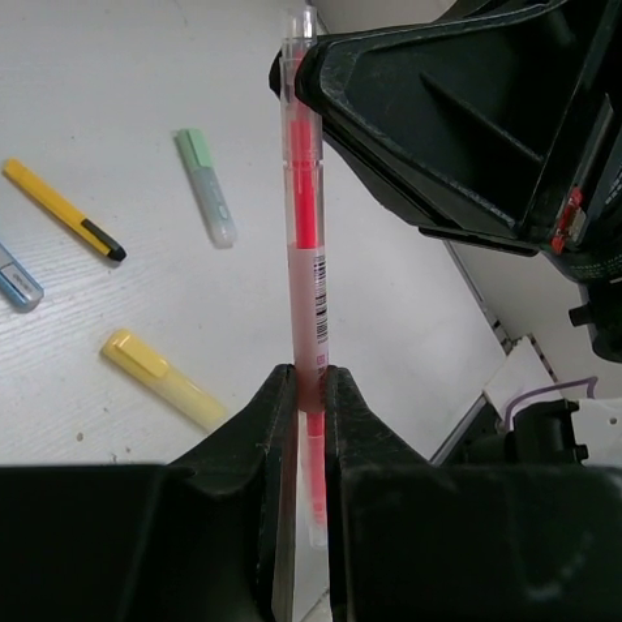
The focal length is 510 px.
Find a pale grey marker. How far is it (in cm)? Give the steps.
Location: (204, 188)
Endpoints: (186, 129), (227, 248)
Span in the image = √((227 − 186)² + (248 − 129)²) = 126 px
Actual span ≈ 12.1 cm
Distance = focal length × actual span / span in the image = 510 × 12.1 / 126 = 49.0 cm
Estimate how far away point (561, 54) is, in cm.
15.5
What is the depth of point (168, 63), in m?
0.509
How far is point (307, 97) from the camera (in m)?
0.116
